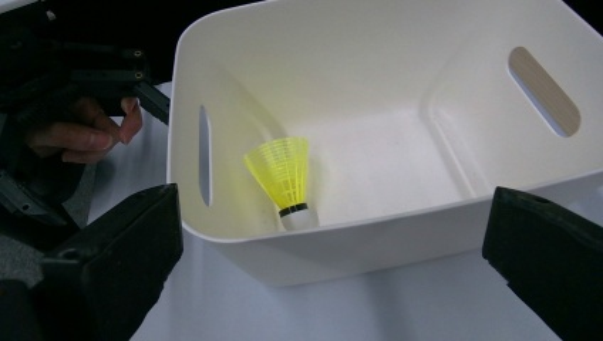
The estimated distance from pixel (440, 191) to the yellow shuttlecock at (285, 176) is 5.9 inches.
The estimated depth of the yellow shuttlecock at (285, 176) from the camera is 10.9 inches.
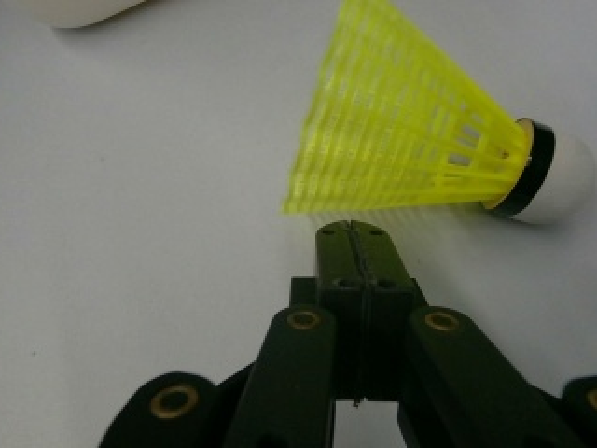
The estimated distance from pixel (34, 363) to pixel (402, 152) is 5.3 inches.
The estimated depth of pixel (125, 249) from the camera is 5.6 inches.
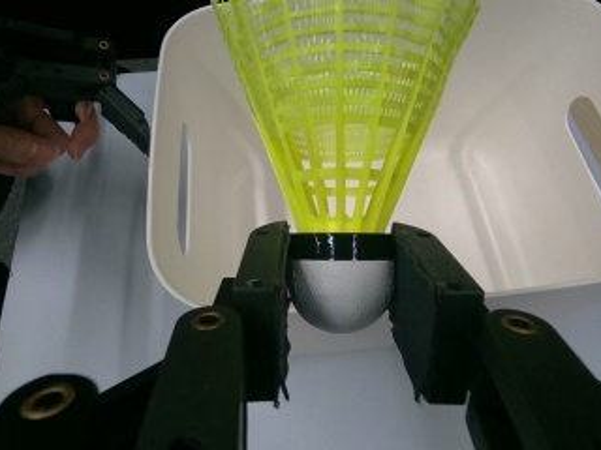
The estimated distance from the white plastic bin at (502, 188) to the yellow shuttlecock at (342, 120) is 11.5 inches.
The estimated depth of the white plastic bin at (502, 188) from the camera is 13.2 inches.
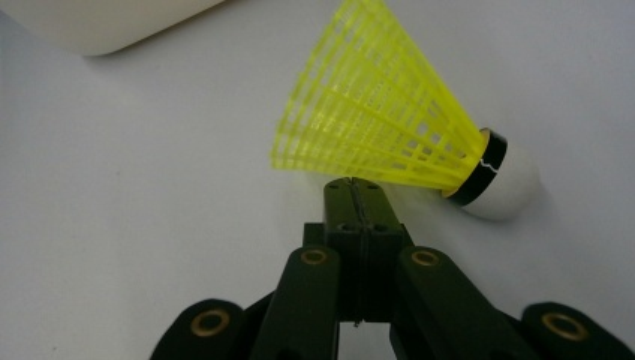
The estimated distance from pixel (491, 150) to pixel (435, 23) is 3.4 inches.
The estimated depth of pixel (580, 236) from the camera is 4.3 inches.
